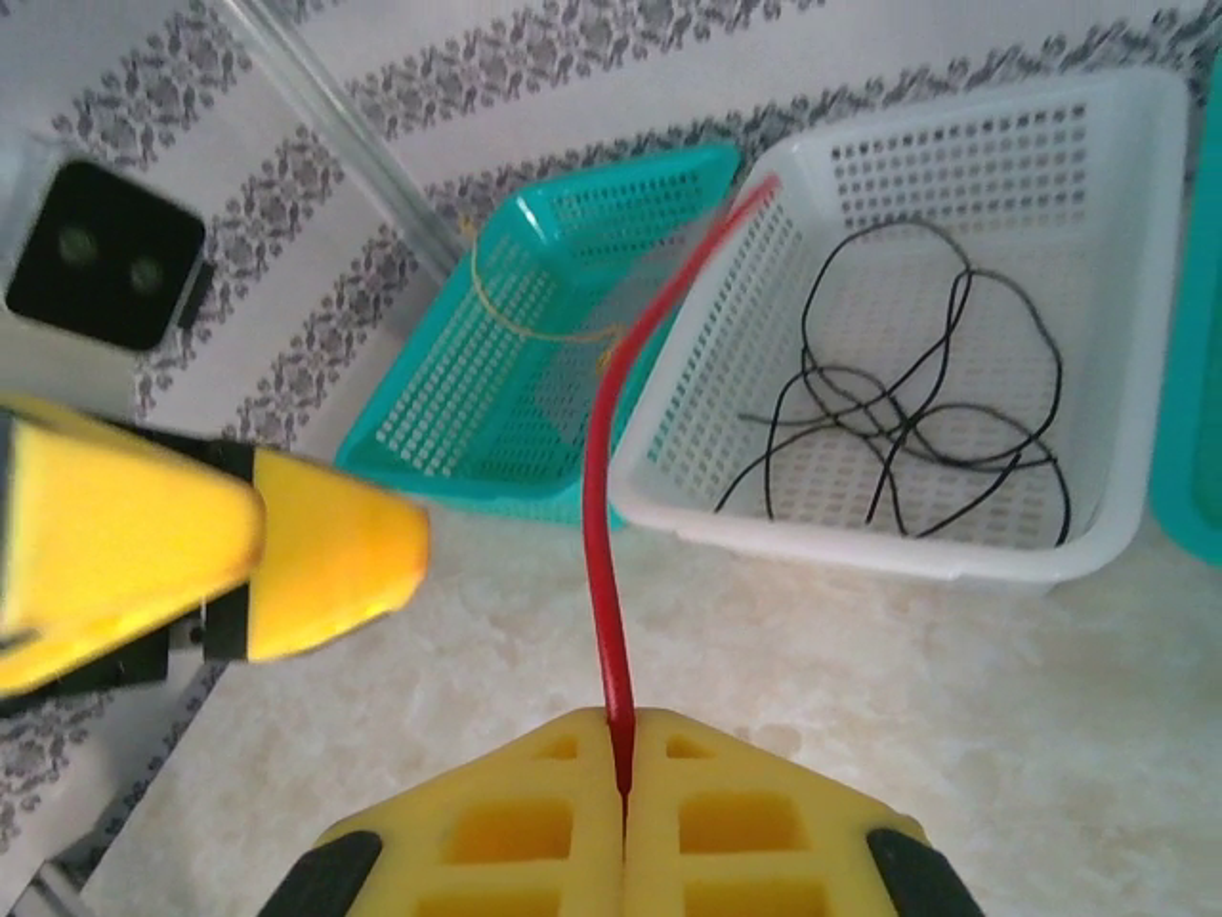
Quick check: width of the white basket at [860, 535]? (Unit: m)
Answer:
0.272
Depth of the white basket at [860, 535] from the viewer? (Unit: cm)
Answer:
34.6
